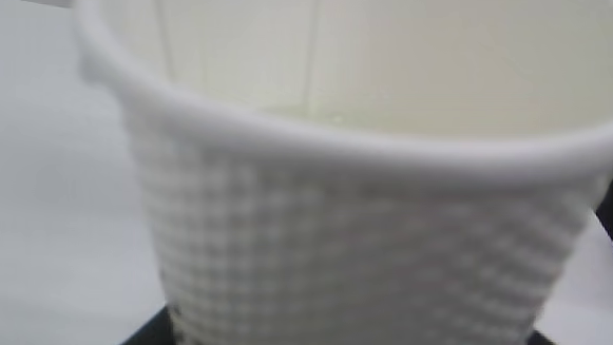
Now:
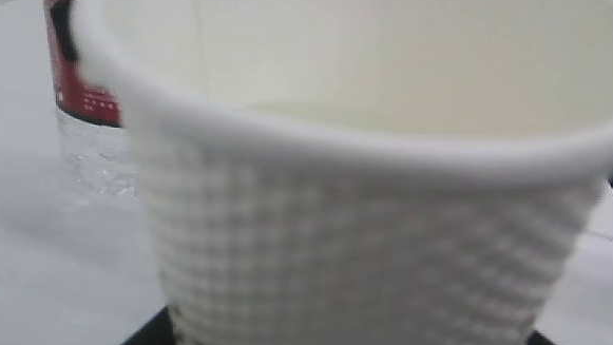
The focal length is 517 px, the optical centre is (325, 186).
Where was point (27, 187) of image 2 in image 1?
out of view
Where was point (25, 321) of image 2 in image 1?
out of view
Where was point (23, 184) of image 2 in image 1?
out of view
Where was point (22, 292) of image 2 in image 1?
out of view
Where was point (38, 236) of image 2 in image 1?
out of view
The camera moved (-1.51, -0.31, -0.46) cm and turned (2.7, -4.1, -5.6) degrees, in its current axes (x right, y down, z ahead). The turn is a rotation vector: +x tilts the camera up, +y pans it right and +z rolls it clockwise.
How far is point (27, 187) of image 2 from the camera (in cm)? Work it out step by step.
In image 1: out of view, so can't triangulate
Depth ≈ 27.5 cm
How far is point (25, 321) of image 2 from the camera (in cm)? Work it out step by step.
In image 1: out of view, so can't triangulate
Depth ≈ 20.6 cm
